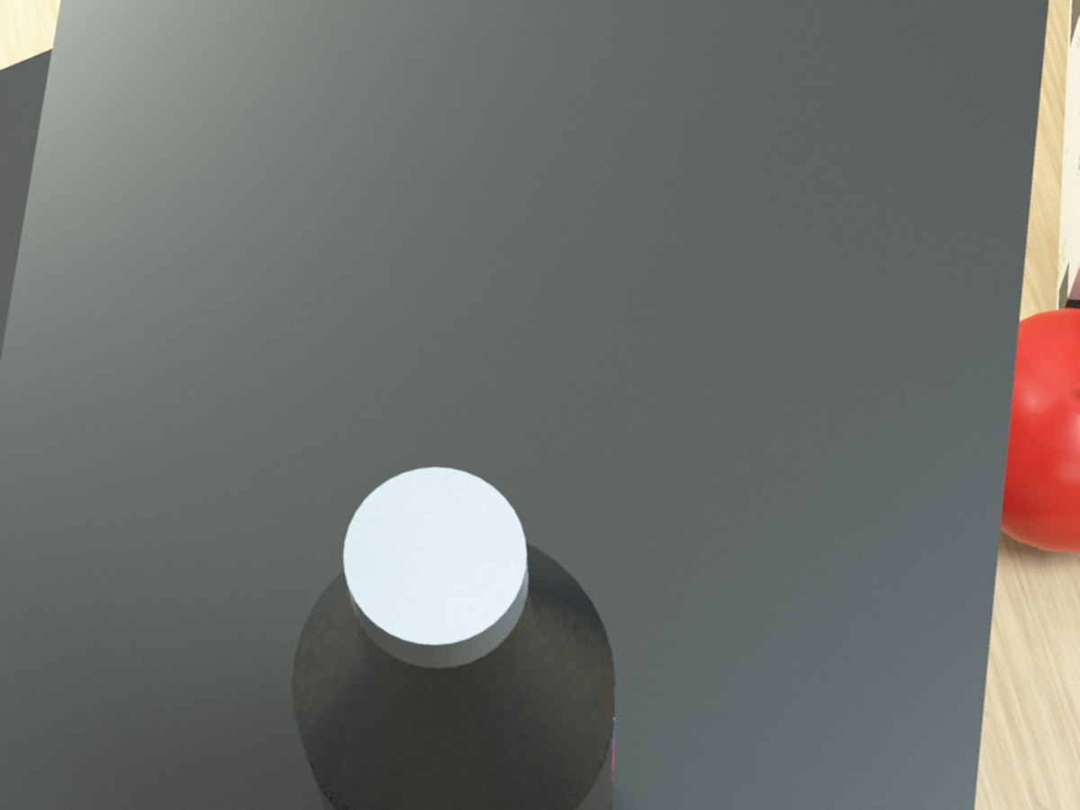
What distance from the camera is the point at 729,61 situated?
949 millimetres

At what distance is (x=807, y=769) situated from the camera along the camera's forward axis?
2.957 feet

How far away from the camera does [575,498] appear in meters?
0.92

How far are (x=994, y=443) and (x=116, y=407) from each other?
197mm

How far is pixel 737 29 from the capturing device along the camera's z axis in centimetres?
95.1

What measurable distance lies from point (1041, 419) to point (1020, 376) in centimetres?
1.7

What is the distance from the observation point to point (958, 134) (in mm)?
943

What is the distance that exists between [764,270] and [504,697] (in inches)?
9.16

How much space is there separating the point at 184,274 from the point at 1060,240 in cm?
53.0

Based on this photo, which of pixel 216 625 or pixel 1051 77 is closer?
pixel 216 625

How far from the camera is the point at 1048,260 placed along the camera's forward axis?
1.40 meters

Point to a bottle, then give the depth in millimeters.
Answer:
(453,662), 687 millimeters

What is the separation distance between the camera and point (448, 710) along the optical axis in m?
0.72

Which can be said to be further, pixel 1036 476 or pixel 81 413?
pixel 1036 476

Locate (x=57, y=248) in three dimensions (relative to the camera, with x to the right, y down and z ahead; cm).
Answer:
(-11.0, -3.5, 93.8)

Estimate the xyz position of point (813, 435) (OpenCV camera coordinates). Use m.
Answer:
(0.061, 0.007, 0.923)

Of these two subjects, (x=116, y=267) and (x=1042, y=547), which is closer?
(x=116, y=267)

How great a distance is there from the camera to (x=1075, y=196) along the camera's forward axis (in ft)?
4.44
